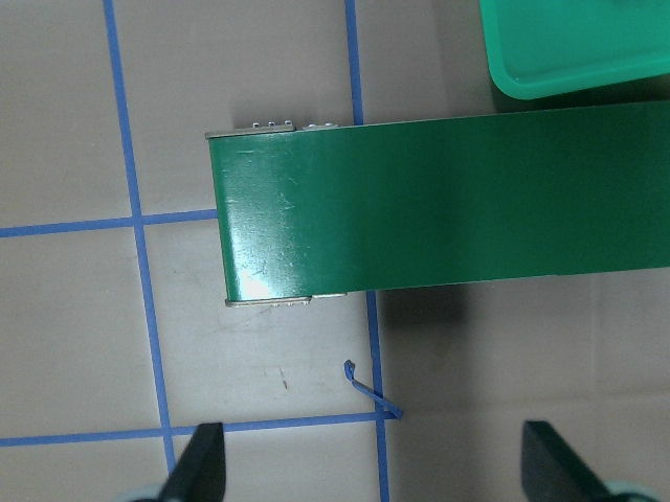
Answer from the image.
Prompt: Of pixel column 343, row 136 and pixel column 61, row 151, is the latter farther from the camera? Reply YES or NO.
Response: YES

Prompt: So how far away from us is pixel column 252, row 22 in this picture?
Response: about 48.4 cm

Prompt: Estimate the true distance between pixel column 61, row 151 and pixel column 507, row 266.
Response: about 46.1 cm

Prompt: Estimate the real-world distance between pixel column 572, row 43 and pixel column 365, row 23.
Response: about 20.8 cm

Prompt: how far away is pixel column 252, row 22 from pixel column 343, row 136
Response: about 16.6 cm

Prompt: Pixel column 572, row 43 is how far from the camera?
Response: about 48.5 cm

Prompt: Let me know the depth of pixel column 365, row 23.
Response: about 48.4 cm

